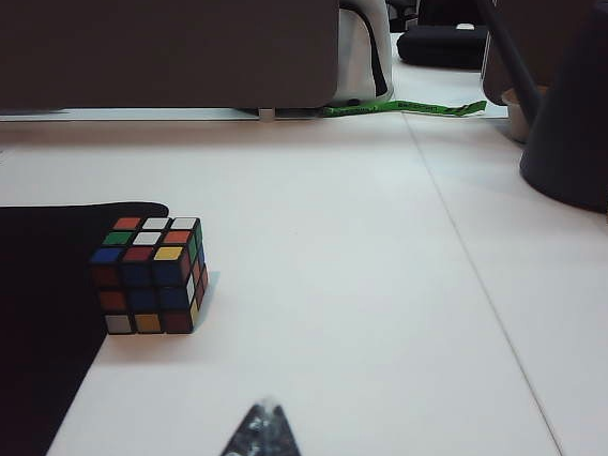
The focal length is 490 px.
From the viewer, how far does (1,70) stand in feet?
2.22

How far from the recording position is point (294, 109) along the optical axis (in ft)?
2.37

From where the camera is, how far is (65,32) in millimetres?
647

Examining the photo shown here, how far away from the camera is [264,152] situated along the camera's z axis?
60.1cm

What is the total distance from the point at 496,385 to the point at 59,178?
0.49 metres

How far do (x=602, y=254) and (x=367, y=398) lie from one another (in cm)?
25.5

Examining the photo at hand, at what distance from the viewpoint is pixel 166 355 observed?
0.31 m

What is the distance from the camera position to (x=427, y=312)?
0.34 m

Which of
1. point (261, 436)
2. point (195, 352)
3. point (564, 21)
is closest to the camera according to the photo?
point (261, 436)

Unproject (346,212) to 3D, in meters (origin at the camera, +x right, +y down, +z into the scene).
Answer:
(0.041, -0.015, 0.469)

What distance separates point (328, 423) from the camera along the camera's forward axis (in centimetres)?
26.7

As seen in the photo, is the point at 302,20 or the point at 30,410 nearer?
the point at 30,410

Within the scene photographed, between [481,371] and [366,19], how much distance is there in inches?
22.36

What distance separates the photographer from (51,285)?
374 millimetres

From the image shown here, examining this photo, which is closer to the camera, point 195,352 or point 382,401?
point 382,401

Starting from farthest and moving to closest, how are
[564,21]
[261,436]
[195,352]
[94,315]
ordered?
1. [564,21]
2. [94,315]
3. [195,352]
4. [261,436]

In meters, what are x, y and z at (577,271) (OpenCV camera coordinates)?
(0.215, 0.034, 0.382)

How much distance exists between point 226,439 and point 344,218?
245 millimetres

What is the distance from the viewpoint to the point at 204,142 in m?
0.63

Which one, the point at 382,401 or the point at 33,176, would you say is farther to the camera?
the point at 33,176

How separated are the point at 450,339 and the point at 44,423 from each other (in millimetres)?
243

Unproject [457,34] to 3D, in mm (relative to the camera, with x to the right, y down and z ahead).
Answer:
(311, -392, 977)

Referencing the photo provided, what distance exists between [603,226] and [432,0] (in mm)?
3266
